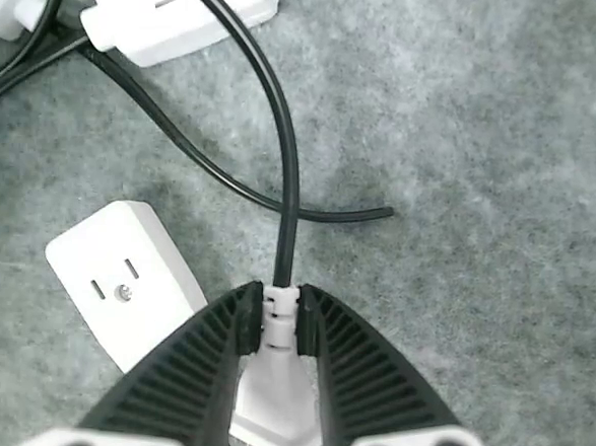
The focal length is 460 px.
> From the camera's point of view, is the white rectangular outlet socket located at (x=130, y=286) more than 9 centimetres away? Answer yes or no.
yes
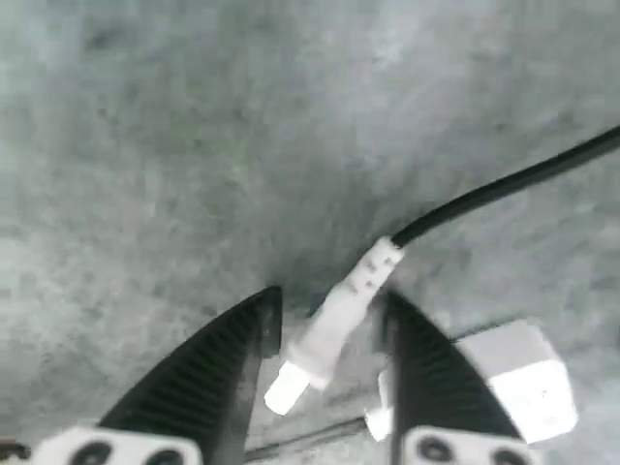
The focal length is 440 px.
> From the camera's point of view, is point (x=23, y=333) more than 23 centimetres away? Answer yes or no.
no
